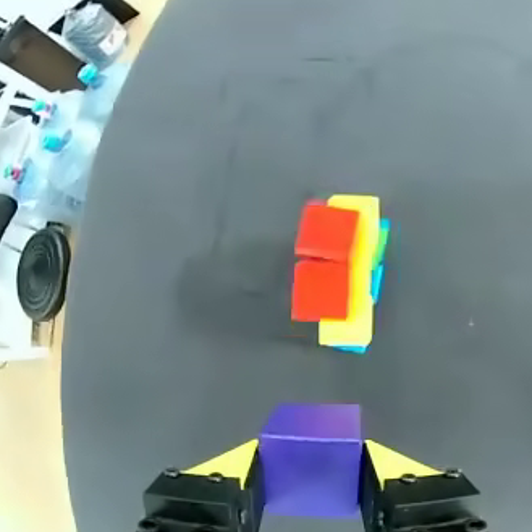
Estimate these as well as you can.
If a depth map placed the red cube at pixel 320,280 at the distance where the purple cube at pixel 311,447 really is, would the mapped distance for the red cube at pixel 320,280 be too low or too high?
Answer: too low
Someone says the red cube at pixel 320,280 is farther from the camera than the purple cube at pixel 311,447. Are they right?
Answer: yes
